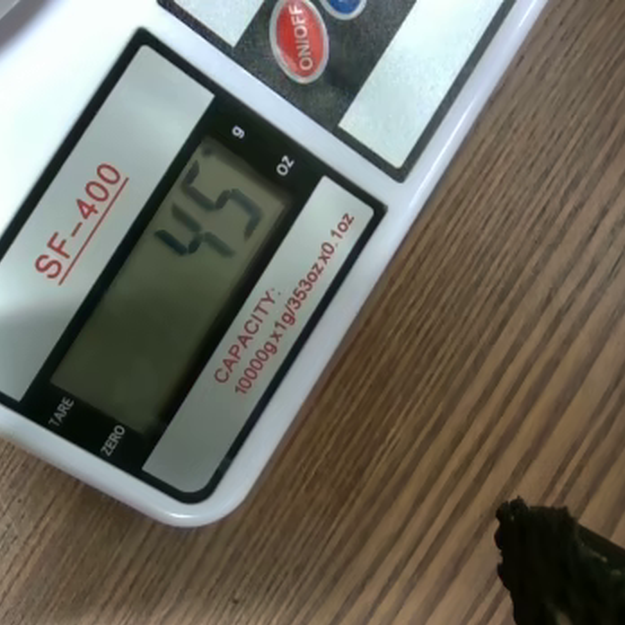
> Where's the scale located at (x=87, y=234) relative to the claw, left or right?
Left
> Where's the display located at (x=146, y=333) relative to the claw, left or right?
Left
> gripper pushed 1cm where it points... still short of the scale?
Yes
> Homework: in the wrist camera image, how far above or below the gripper axis is the scale?
4.2cm up
> Compute the distance along the gripper's forward axis from the finger tips to the display located at (x=146, y=333).
2.3cm
